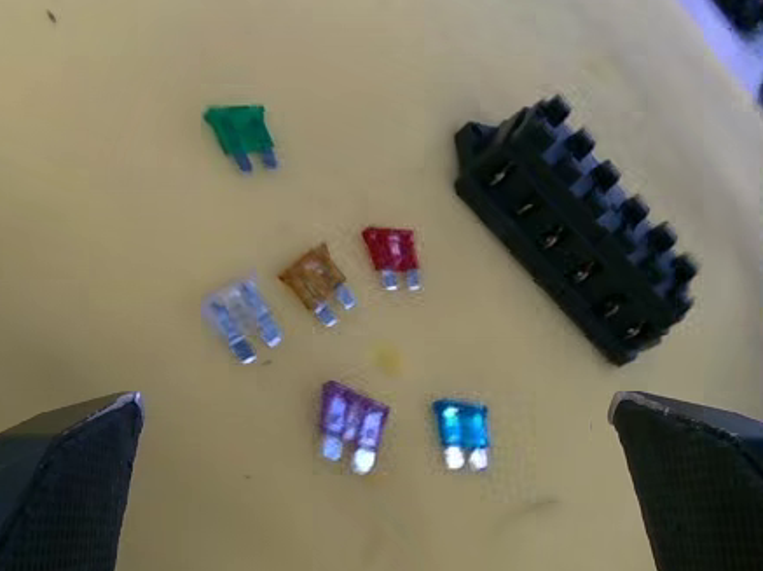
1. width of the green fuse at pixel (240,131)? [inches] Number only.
0.6
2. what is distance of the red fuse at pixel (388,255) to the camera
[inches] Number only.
8.1
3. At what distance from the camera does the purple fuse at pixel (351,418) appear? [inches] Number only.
6.8
